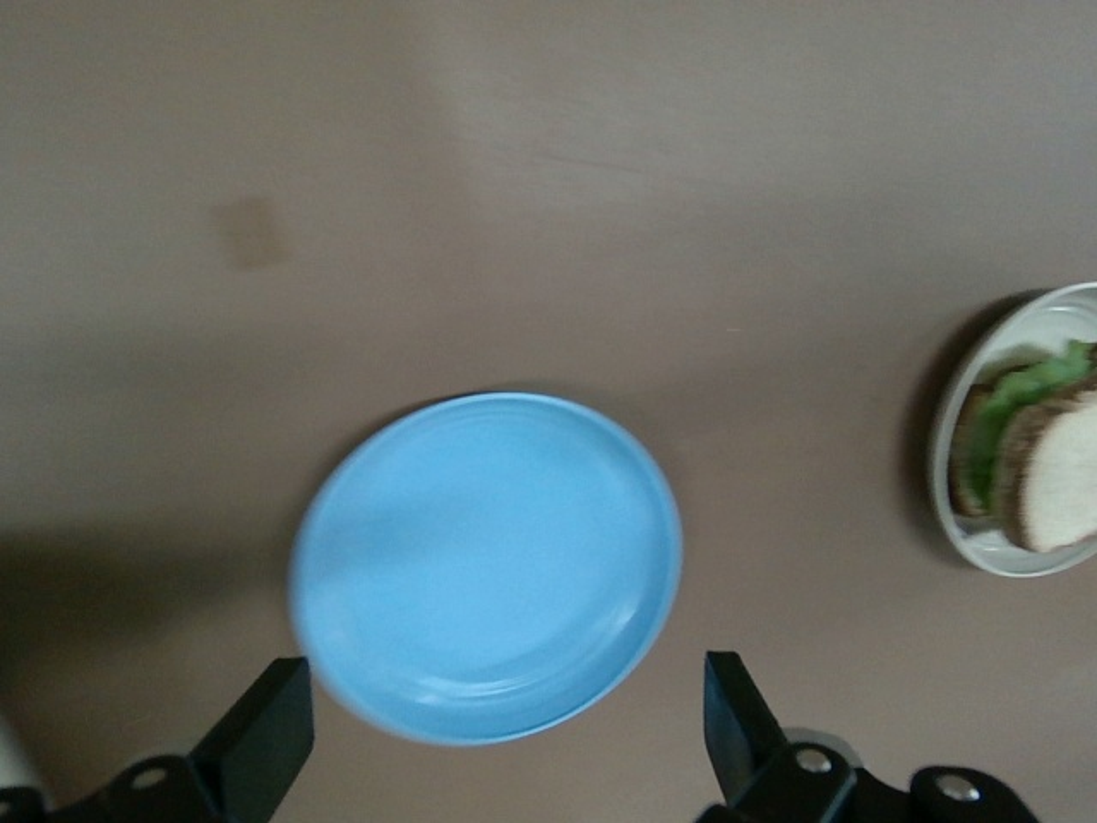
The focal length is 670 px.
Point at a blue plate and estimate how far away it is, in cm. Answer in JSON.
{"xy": [487, 566], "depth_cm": 36.1}
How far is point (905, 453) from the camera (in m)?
0.429
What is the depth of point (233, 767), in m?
0.114
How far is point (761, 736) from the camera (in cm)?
11.5
